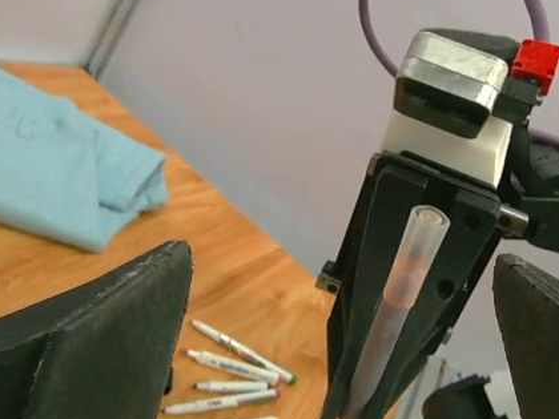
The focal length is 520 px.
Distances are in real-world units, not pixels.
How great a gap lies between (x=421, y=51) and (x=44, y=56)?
790mm

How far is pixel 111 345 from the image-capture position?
10.5 centimetres

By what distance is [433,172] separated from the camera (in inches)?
9.18

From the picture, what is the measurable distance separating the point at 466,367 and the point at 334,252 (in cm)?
27.4

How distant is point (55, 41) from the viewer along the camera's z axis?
850 millimetres

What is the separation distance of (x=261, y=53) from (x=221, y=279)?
1.203 feet

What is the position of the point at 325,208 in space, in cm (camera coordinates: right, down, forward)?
(7.4, -0.2, 81.5)

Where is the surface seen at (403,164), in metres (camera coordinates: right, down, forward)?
(0.058, -0.021, 0.235)

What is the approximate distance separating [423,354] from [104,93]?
73.8 cm

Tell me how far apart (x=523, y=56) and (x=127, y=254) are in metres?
0.482

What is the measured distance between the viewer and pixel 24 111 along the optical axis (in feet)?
2.083

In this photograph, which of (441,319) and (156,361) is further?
(441,319)

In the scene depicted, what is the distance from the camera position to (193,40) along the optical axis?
0.857 metres

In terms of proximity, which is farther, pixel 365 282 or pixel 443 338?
pixel 443 338

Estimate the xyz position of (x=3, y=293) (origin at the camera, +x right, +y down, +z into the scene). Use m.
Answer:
(-0.232, 0.071, 0.471)

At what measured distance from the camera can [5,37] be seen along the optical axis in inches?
30.39

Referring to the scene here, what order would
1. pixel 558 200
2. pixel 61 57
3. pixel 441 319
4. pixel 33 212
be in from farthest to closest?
1. pixel 61 57
2. pixel 33 212
3. pixel 558 200
4. pixel 441 319

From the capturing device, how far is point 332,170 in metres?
0.797

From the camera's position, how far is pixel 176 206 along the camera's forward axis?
725mm

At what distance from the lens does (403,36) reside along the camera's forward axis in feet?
2.331

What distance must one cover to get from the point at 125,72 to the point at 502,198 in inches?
30.49

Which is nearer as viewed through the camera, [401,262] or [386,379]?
[401,262]

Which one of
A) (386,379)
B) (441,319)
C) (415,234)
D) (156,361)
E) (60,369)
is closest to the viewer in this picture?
(60,369)
